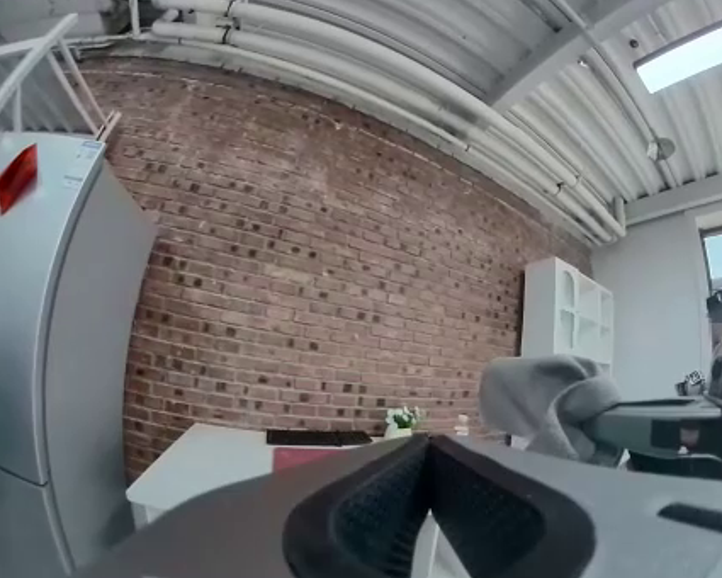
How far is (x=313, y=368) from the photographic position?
114.6 centimetres

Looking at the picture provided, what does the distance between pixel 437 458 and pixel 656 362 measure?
273.7 centimetres

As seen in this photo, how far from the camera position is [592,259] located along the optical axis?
2.08m

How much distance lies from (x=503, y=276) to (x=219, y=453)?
1819 mm

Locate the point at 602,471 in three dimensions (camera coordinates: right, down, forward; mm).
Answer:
(72, 58, 45)

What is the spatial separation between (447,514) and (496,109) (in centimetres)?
191.2

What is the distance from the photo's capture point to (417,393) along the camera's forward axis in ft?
4.15

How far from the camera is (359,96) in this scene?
129.5cm

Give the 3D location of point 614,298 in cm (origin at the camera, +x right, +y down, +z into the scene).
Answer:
(245.7, 4.0, 174.3)

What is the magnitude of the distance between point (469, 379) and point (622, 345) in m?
1.75

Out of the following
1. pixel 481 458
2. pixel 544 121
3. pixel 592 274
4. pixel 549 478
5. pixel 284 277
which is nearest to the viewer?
pixel 549 478

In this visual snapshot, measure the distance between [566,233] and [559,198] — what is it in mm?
659

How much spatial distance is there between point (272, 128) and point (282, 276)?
80.4cm

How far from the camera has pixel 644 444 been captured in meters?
0.08

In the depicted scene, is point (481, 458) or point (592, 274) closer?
point (481, 458)

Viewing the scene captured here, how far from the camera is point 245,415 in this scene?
102.3cm

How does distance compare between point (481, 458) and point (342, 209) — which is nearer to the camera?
point (481, 458)

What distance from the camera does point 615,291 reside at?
5.704ft

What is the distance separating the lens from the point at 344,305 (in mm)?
1241

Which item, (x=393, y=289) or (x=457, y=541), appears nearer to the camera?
(x=457, y=541)

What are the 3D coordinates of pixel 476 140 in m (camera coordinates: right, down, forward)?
(0.679, -0.967, 1.400)

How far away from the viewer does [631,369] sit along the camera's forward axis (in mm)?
1400

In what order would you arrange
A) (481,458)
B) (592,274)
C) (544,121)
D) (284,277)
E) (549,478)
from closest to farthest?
(549,478), (481,458), (284,277), (544,121), (592,274)
